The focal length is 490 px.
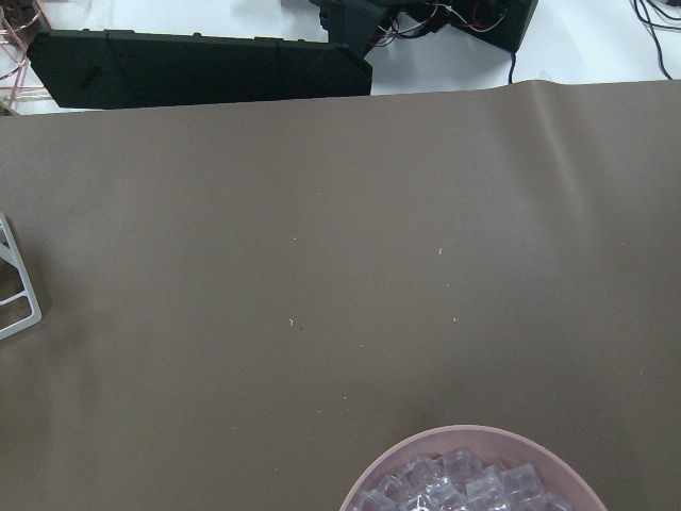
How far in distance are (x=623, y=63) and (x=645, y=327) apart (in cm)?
47.3

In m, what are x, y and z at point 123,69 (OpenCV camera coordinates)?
(-0.249, -0.217, 0.568)

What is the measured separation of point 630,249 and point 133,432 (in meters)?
0.507

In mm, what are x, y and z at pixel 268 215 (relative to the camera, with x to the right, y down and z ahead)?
(-74, -44, 508)

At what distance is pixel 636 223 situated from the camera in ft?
1.707

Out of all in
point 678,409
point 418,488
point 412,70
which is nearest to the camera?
point 418,488

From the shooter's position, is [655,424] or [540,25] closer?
[655,424]

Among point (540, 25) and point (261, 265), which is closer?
point (261, 265)

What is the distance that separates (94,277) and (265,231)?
169 mm

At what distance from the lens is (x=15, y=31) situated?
636mm

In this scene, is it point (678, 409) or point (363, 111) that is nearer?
point (678, 409)

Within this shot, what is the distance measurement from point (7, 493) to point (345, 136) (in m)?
0.453

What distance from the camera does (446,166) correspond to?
1.770ft

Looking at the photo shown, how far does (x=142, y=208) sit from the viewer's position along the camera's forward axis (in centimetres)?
50.6

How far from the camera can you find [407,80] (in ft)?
2.351

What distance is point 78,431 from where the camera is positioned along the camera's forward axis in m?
0.419

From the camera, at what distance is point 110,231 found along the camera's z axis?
1.619ft

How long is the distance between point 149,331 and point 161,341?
0.048ft

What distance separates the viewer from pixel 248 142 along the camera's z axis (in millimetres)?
542

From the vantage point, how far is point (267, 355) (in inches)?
17.76

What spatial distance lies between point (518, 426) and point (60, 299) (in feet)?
1.427

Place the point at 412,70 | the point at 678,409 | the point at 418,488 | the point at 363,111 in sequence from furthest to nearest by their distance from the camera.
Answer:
1. the point at 412,70
2. the point at 363,111
3. the point at 678,409
4. the point at 418,488

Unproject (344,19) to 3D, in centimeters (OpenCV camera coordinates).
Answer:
(0.4, -30.6, 63.5)
